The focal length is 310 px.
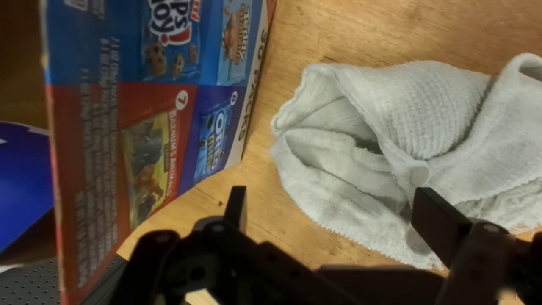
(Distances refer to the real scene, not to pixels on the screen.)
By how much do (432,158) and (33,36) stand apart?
0.392m

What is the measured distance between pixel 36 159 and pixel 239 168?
7.22 inches

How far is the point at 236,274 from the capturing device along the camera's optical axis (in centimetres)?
9.6

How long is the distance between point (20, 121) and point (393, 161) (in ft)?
1.143

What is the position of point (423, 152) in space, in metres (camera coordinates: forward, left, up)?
(0.215, -0.104, 0.002)

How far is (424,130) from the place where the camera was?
0.207m

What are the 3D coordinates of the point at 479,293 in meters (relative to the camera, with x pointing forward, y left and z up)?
(0.076, -0.050, -0.034)

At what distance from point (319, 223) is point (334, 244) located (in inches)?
2.63

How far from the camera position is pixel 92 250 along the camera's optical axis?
0.419ft

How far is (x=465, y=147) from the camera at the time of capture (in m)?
0.204

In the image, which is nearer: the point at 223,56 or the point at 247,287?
the point at 247,287

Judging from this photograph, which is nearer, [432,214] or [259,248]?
[259,248]

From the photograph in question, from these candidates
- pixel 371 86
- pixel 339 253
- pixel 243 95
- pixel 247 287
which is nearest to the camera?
pixel 247 287

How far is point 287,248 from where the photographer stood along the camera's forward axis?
0.336 m

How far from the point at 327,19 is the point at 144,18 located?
0.191 m

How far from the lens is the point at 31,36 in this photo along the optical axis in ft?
1.039

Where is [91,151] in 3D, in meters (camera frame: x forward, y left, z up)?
(0.116, 0.068, 0.001)

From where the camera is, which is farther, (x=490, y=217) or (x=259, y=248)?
(x=490, y=217)

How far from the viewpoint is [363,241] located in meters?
0.261

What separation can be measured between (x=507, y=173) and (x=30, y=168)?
0.290 meters

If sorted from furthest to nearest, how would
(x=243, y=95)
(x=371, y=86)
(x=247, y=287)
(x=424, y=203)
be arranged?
1. (x=243, y=95)
2. (x=371, y=86)
3. (x=424, y=203)
4. (x=247, y=287)

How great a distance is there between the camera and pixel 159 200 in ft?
0.605

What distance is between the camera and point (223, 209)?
1.150ft
